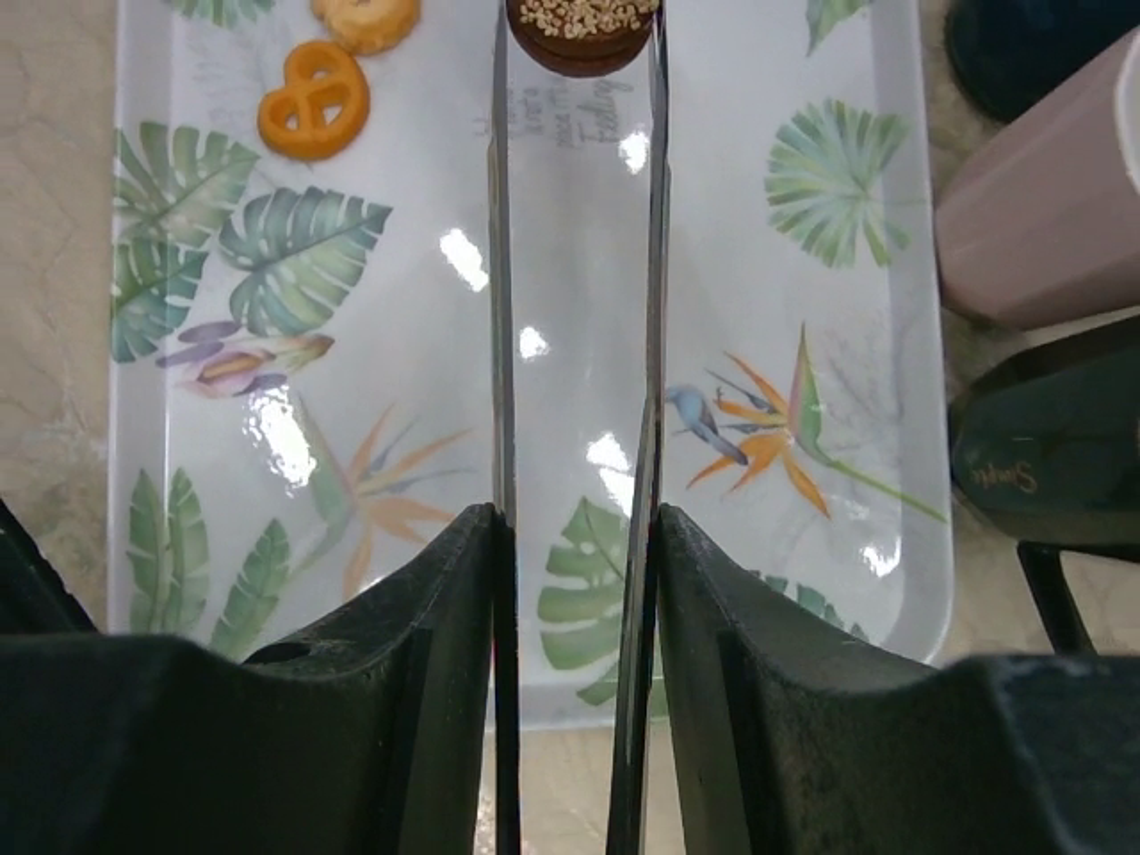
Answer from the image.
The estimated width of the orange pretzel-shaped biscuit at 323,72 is 3 centimetres.
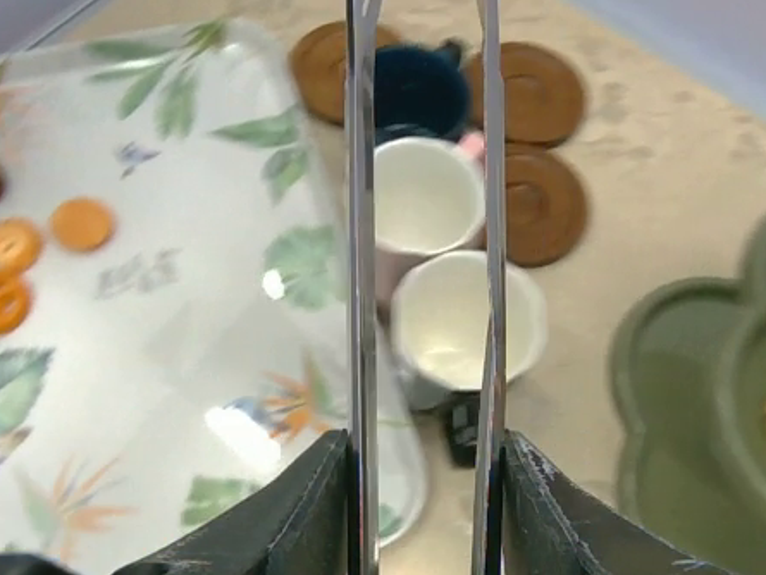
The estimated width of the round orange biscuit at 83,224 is 4 centimetres.
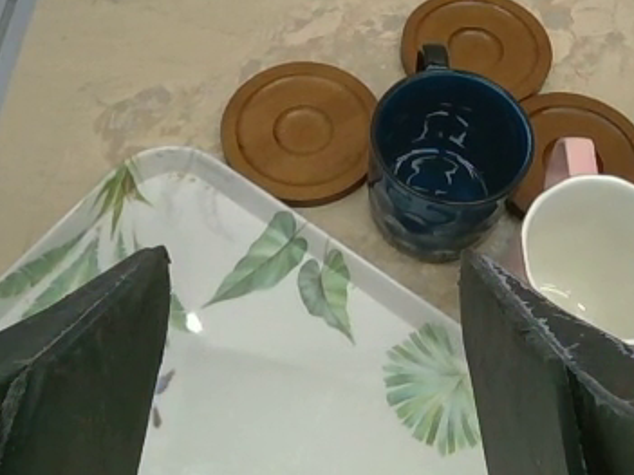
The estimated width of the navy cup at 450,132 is 9 centimetres.
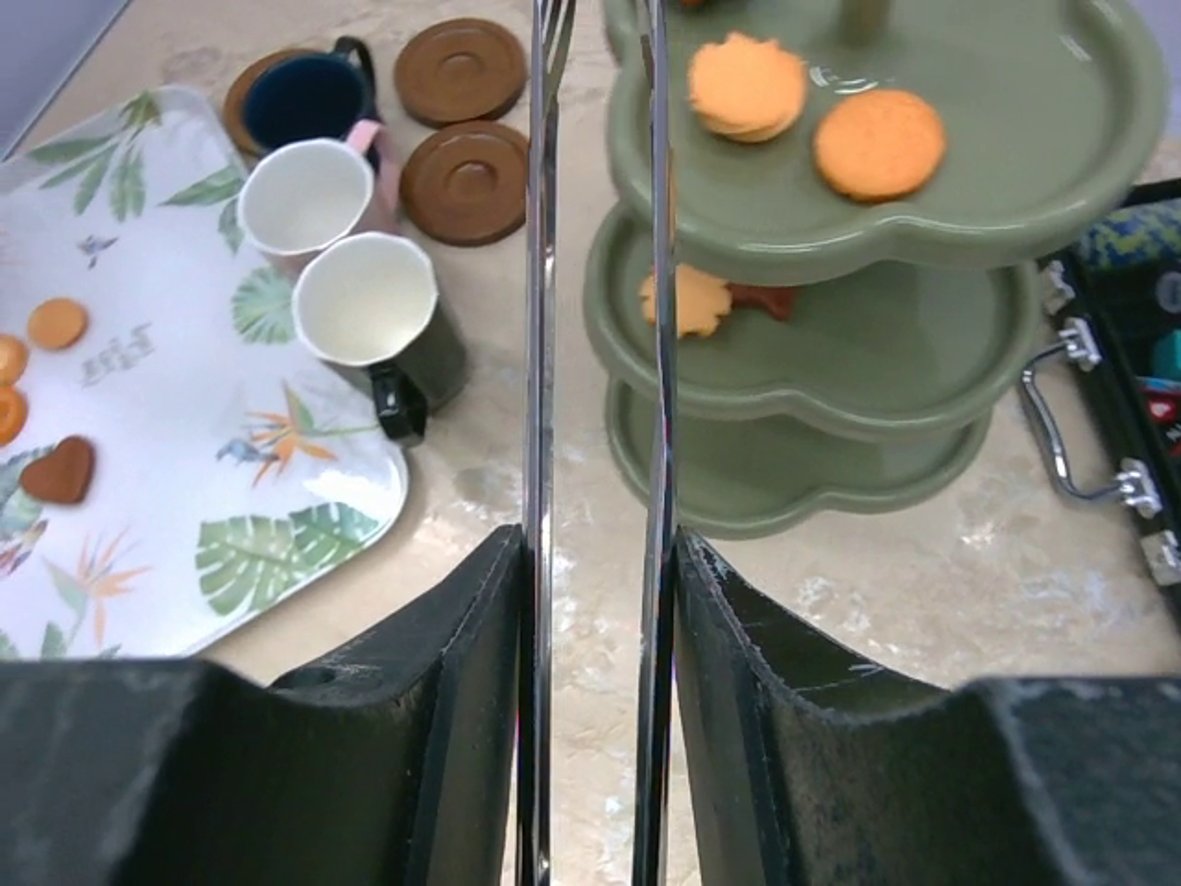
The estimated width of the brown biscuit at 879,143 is 4 centimetres.
